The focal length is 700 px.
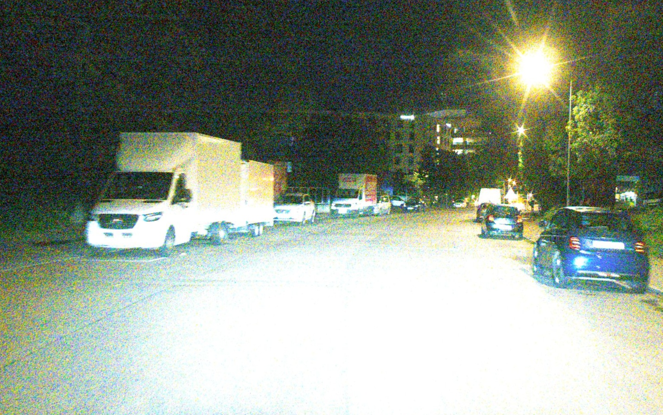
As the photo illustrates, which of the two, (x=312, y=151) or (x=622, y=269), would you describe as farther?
(x=312, y=151)

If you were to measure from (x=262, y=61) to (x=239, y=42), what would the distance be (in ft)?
28.0

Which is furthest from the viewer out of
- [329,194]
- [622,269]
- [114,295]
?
[329,194]

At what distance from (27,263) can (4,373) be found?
34.4 ft

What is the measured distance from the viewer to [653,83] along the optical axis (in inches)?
964

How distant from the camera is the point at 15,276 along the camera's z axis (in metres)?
13.7

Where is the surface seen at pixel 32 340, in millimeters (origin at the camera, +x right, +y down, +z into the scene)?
(-3157, 1337, 7577)

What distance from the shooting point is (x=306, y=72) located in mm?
37275

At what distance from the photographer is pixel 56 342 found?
7.52 metres

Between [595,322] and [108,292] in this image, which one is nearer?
[595,322]

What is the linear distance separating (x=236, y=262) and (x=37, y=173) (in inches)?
398

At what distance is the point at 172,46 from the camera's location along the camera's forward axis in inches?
979

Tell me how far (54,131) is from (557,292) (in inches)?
749

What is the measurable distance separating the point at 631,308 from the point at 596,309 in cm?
74

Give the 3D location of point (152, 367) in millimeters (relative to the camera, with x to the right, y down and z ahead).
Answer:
(-1625, 1381, 6439)

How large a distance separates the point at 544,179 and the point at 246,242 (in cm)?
3888

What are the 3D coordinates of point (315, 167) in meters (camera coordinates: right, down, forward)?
(-1.31, -3.27, 60.12)

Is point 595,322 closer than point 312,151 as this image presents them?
Yes

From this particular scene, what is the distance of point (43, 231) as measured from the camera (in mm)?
23710

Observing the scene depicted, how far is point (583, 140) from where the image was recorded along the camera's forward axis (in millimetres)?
35062

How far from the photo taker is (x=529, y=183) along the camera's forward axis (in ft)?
193

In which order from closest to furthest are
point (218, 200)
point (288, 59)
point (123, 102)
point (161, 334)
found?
point (161, 334) → point (218, 200) → point (123, 102) → point (288, 59)

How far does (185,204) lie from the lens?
18692 millimetres
